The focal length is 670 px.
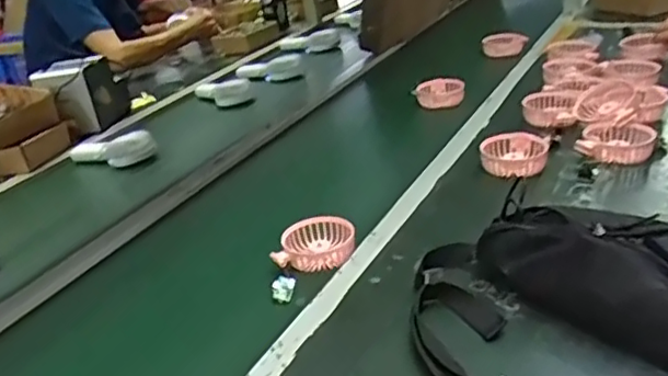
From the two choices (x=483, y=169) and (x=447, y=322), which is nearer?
(x=447, y=322)

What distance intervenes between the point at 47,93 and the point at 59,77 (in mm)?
42

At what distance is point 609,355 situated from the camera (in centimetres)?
59.0

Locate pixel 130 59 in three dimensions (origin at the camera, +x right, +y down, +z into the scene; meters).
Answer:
(-0.527, -0.332, 1.723)

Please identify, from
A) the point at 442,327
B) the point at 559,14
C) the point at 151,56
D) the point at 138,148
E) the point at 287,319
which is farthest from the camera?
the point at 151,56

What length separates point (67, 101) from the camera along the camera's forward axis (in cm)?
134.7

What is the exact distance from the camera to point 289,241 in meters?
0.816

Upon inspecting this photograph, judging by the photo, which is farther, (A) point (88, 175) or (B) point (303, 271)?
(A) point (88, 175)

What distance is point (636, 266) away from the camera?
594 mm

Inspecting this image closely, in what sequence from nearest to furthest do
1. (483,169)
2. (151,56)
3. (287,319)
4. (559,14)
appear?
1. (287,319)
2. (483,169)
3. (559,14)
4. (151,56)

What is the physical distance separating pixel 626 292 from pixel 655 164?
404 millimetres

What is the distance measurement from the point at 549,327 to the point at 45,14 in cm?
157.2

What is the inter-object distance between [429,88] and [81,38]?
99.1 centimetres

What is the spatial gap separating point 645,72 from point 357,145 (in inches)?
22.25

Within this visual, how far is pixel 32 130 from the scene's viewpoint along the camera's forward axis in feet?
4.128

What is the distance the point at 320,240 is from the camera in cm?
83.6

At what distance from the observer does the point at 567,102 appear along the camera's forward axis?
104.9 centimetres

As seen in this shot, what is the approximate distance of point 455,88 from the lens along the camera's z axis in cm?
126.9

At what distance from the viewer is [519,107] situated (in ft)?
3.469

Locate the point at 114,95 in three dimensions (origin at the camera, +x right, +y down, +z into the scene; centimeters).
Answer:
(-48.3, -20.2, 146.3)

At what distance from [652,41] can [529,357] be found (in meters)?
0.943

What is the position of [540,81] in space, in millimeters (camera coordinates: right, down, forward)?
(357, -184, 1169)

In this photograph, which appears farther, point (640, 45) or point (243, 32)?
point (243, 32)
